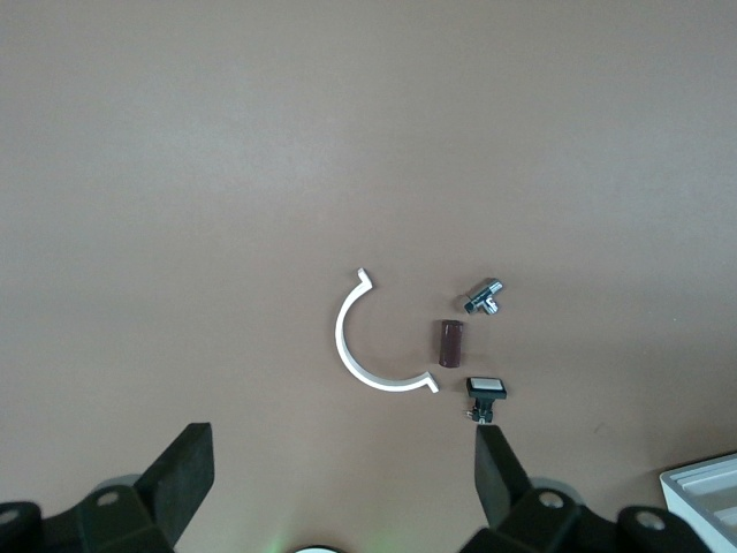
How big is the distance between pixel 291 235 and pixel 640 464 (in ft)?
1.977

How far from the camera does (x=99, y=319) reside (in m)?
0.649

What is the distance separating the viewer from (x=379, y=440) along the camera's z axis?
659 mm

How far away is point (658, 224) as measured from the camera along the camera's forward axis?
0.588m

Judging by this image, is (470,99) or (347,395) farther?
(347,395)

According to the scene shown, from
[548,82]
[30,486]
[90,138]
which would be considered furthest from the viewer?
[30,486]

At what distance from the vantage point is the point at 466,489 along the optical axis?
0.665 metres

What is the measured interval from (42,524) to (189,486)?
0.120 feet

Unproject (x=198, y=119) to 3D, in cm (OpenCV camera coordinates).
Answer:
(-23.2, -21.7, 59.4)

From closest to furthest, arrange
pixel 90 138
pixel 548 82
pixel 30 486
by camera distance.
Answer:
pixel 548 82 → pixel 90 138 → pixel 30 486

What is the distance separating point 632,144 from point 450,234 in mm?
260

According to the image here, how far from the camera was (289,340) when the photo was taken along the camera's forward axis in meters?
0.640

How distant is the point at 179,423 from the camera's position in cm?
67.0

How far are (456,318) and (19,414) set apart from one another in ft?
2.231

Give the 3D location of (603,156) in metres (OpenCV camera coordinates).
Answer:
(0.302, -0.163, 0.577)

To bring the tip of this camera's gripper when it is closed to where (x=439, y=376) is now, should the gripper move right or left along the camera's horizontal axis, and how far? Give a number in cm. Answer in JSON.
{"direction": "right", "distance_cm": 10.6}

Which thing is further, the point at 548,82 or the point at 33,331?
the point at 33,331

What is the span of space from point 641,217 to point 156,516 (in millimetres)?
645

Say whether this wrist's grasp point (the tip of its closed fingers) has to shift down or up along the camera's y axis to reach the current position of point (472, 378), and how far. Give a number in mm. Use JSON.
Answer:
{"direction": "down", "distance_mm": 75}

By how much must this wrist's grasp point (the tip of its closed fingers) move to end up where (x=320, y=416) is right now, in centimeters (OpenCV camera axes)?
(-6.5, 13.7, 49.2)

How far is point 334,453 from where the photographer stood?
66.6cm

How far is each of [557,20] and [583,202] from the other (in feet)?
0.753

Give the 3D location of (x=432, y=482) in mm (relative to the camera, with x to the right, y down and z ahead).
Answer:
(90, 301, 666)

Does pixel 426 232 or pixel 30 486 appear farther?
pixel 30 486

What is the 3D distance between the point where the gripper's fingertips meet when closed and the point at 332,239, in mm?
466

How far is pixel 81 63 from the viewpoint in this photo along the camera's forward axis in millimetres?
589

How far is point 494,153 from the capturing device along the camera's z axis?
0.584m
